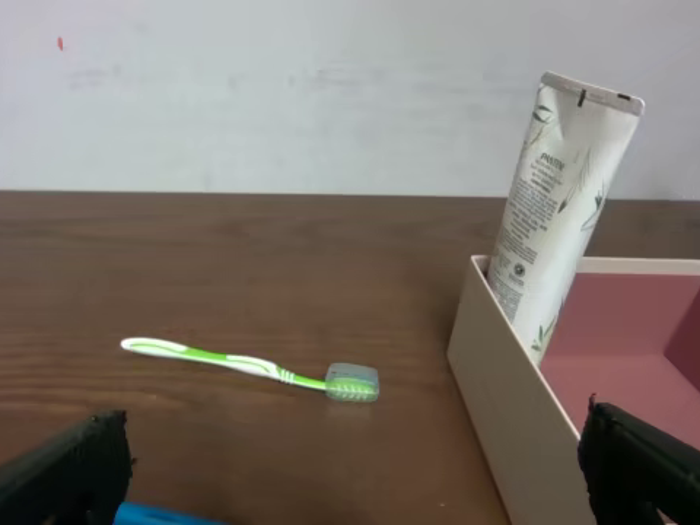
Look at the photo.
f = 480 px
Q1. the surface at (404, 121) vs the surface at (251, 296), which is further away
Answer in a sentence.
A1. It's the surface at (404, 121).

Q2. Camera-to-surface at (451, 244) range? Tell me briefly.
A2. Close to 53.5 centimeters.

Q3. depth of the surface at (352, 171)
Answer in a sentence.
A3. The surface at (352, 171) sits about 61.2 centimeters away.

